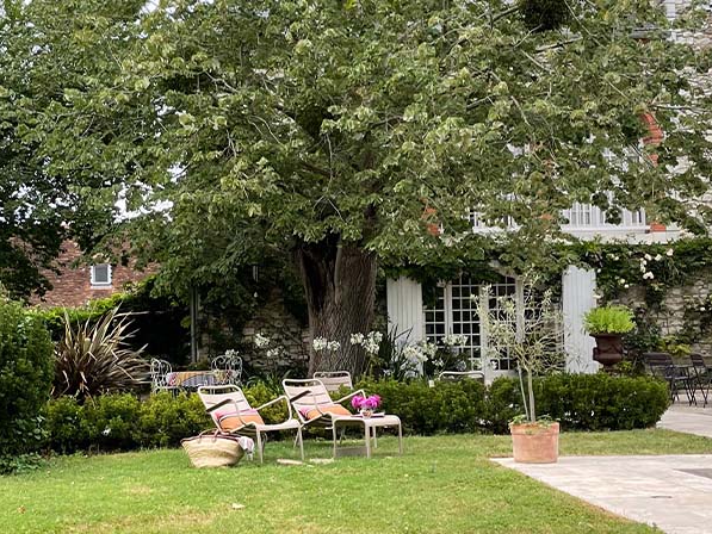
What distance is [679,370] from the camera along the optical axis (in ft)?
51.5

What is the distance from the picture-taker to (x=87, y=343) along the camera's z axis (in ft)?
37.6

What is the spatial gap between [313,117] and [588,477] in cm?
596

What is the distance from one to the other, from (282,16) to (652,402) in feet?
19.3

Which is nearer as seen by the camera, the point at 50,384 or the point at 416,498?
the point at 416,498

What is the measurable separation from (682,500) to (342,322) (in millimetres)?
7188

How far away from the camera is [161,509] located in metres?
6.05

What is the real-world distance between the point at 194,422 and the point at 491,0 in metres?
5.77

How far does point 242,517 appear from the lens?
19.0 feet

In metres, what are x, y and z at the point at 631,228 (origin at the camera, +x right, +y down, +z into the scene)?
(4.70, -0.66, 17.84)

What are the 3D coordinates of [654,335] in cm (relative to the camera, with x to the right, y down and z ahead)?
(502, 116, 1762)

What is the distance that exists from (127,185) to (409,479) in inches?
260

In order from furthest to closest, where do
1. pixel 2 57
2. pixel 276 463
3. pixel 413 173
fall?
pixel 2 57
pixel 413 173
pixel 276 463

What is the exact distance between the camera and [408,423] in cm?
1082

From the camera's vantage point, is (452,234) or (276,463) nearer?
(276,463)

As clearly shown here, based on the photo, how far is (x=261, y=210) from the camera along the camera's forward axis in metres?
11.0

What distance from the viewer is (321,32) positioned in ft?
35.1

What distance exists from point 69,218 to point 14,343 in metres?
8.01

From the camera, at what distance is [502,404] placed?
11.1 meters

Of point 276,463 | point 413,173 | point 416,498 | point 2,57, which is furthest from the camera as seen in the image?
point 2,57

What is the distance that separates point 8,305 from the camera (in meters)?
8.98

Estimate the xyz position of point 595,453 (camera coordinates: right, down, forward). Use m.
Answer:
(2.11, 1.65, 9.17)

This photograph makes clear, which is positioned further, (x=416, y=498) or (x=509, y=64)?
(x=509, y=64)
